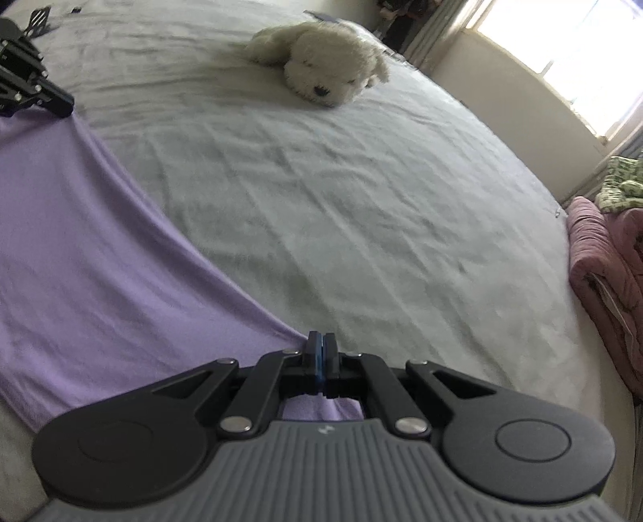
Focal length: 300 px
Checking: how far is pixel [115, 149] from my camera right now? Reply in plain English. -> The range from the camera to pixel [115, 149] is 18.6 cm.
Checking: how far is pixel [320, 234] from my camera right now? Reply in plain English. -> The range from the camera to pixel [320, 234] is 23.0 cm.
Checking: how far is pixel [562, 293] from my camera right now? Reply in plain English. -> The range from the camera to pixel [562, 293] is 40.0 cm.
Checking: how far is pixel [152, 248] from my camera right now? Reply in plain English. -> The range from the camera to pixel [152, 248] is 15.5 cm.
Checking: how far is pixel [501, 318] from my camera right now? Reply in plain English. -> The range from the camera to pixel [501, 318] is 27.1 cm.
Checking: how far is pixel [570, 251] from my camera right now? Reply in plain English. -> The range from the camera to pixel [570, 251] is 54.1 cm.
